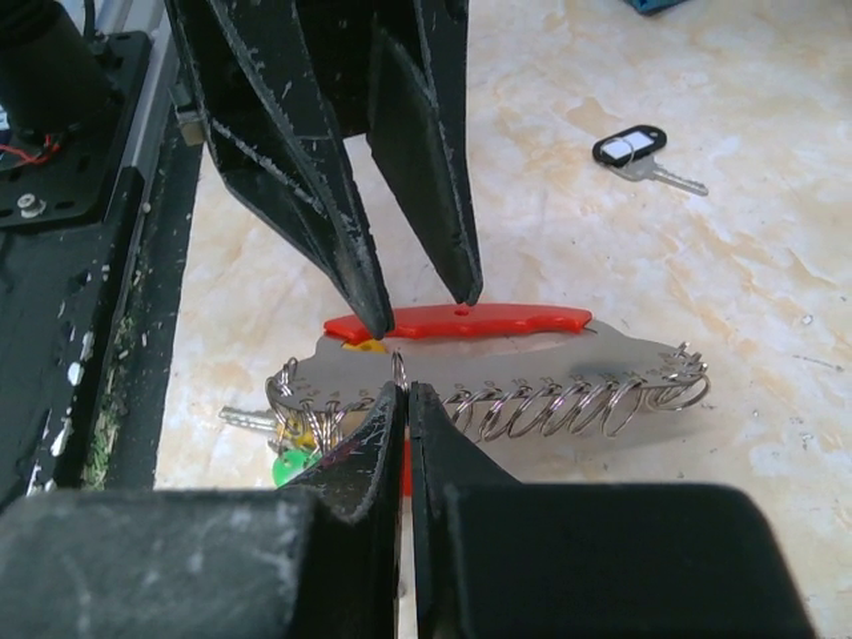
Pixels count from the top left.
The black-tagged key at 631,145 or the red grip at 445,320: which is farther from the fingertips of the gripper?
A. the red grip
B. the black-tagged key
B.
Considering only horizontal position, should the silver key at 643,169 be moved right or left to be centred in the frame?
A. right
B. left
B.
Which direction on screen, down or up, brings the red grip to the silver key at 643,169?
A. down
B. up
B.
